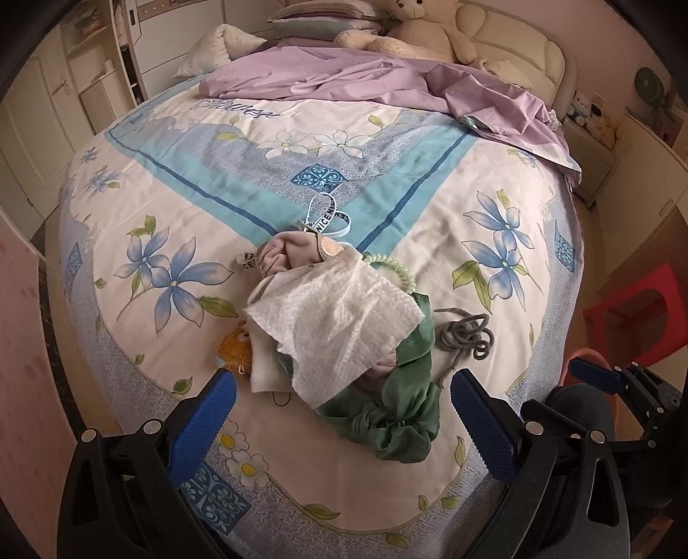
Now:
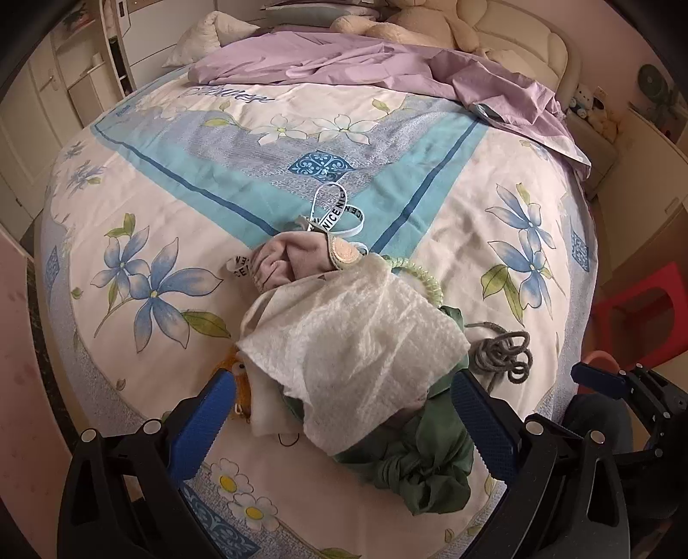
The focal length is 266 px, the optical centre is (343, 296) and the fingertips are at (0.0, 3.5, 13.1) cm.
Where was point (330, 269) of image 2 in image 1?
[319, 261]
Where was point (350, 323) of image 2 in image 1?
[328, 296]
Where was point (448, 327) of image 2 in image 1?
[406, 301]
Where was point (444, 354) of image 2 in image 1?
[402, 322]
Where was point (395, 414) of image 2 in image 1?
[366, 374]
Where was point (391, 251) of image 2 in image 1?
[373, 249]
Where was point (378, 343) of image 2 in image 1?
[350, 312]
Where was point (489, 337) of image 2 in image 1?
[455, 320]
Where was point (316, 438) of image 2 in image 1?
[302, 392]
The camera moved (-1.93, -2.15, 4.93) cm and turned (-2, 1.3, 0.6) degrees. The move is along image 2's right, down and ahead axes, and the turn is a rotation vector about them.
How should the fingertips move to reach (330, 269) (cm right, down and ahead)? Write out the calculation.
Match in image 1: (319, 261)
Lens distortion: small
With the camera's turn undone = (319, 261) rotated by (2, -1.3, -0.6) degrees = (312, 252)
Parallax in x = 312 - 330 = -18 px
Pixels from centre = 312 - 343 = -31 px
Depth = (focal length · move right - pixels from centre · move ahead) / parallax = (266 · (-1.93) - (-31) · 4.93) / (-18) = (-513.38 - (-152.83)) / (-18) = -360.55 / (-18) = 20.0 cm
Right of the camera = (x - centre x) · depth / focal length = (330 - 343) · 20.0 / 266 = -1.0 cm
Down from the camera = (y - centre y) · depth / focal length = (269 - 296) · 20.0 / 266 = -2.0 cm
Offset = (right, down, depth) - fingertips = (-1.0, -2.0, 20.0) - (0.0, 3.5, 13.1) = (-1.0, -5.5, 6.9) cm
Would the fingertips close on that exact spot? no
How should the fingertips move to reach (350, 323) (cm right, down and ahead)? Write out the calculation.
Match in image 1: (328, 296)
Lens distortion: small
With the camera's turn undone = (328, 296) rotated by (2, -1.3, -0.6) degrees = (322, 287)
Parallax in y = 287 - 323 = -36 px
Pixels from centre = 287 - 296 = -9 px
Depth = (focal length · move down - pixels from centre · move ahead) / parallax = (266 · (-2.15) - (-9) · 4.93) / (-36) = (-571.9 - (-44.37)) / (-36) = -527.53 / (-36) = 14.7 cm
Right of the camera = (x - centre x) · depth / focal length = (350 - 343) · 14.7 / 266 = 0.4 cm
Down from the camera = (y - centre y) · depth / focal length = (323 - 296) · 14.7 / 266 = 1.5 cm
Offset = (right, down, depth) - fingertips = (0.4, 1.5, 14.7) - (0.0, 3.5, 13.1) = (0.4, -2.0, 1.6) cm
Would the fingertips close on that exact spot? no
